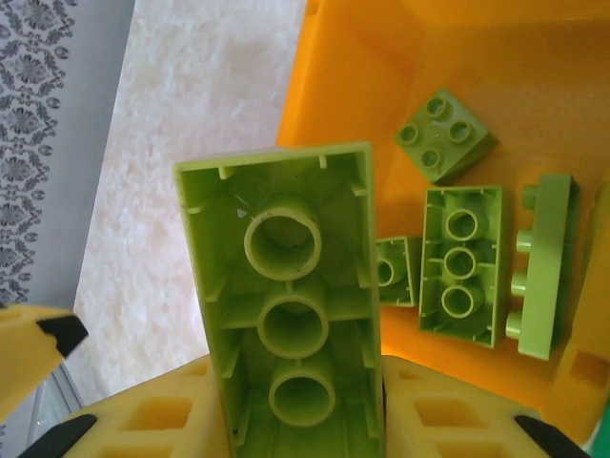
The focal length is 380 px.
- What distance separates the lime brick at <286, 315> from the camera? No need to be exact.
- 0.08 m
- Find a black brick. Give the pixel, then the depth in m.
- not in view
